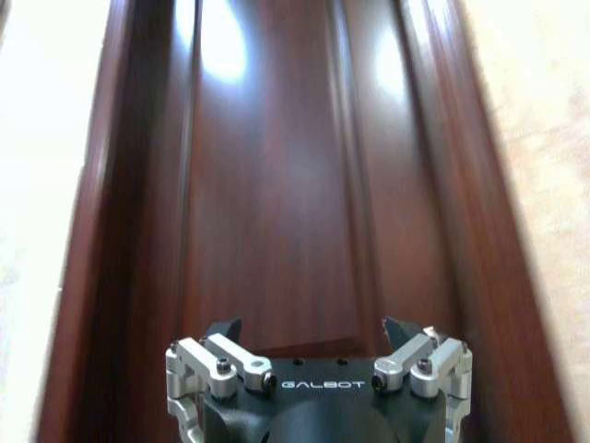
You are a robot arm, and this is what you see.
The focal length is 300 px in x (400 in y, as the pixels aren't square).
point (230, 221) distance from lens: 65 cm
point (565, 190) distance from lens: 39 cm
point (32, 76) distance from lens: 89 cm
